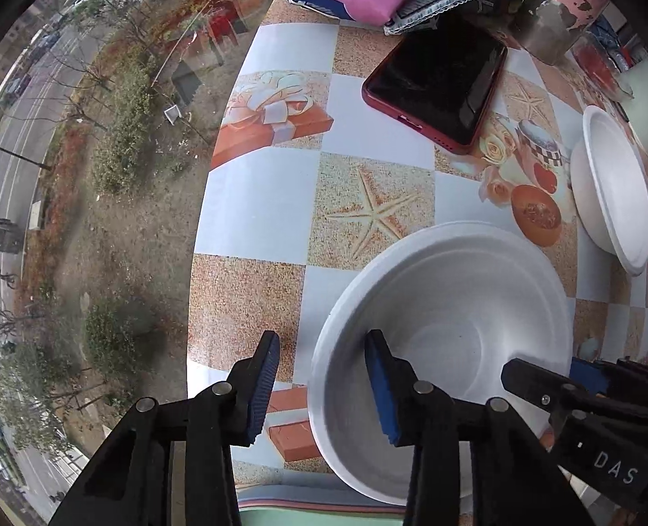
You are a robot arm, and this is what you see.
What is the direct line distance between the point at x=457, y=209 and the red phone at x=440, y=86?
around 88 millimeters
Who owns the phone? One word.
Unknown
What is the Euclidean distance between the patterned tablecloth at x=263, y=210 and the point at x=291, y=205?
around 16 millimeters
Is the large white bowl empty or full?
The large white bowl is empty.
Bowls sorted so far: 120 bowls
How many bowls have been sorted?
120 bowls
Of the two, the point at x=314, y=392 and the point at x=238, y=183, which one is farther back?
the point at x=238, y=183
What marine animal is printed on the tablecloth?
Starfish are printed on the tablecloth.
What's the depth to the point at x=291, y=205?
around 143 millimeters
